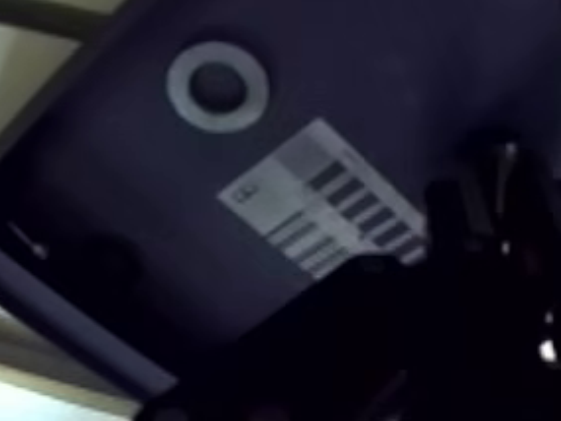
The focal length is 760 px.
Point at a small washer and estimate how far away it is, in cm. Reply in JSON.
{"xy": [219, 117], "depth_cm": 17.1}
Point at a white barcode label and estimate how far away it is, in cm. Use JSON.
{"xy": [315, 199], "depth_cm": 18.7}
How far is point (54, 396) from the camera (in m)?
0.226
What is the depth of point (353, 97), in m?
0.171
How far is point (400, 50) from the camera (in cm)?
16.5
